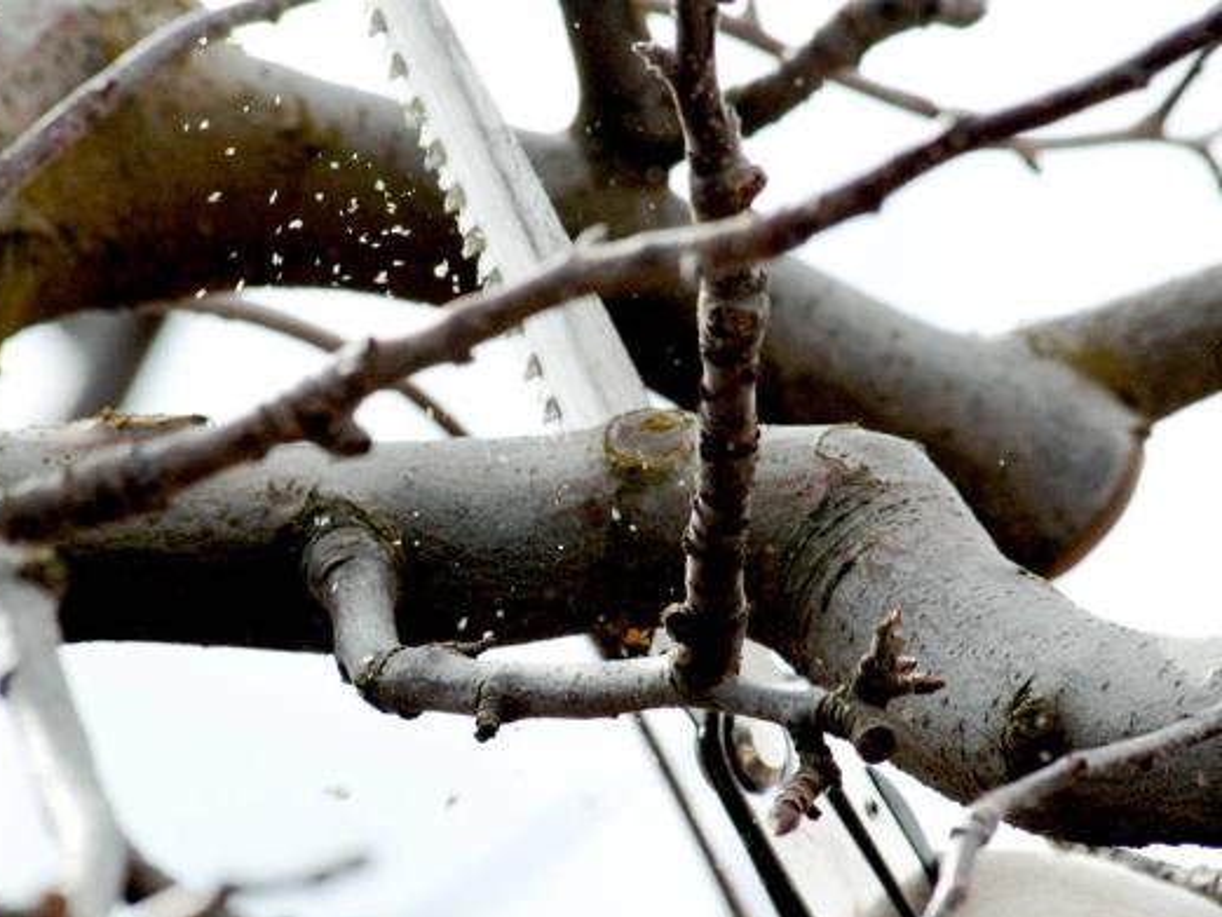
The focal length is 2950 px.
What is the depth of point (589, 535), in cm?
82.4
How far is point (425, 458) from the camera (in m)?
0.835
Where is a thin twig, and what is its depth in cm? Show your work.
Pixel: (519, 685)
Endpoints: (317, 601), (890, 751)
Size in pixels = sqrt((890 - 317)^2 + (751 - 601)^2) = 592 px
Physical size ≈ 14.0 cm
Depth = focal length * physical size / size in pixels = 2950 * 14.0 / 592 = 69.8 cm
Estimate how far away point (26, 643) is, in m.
0.490
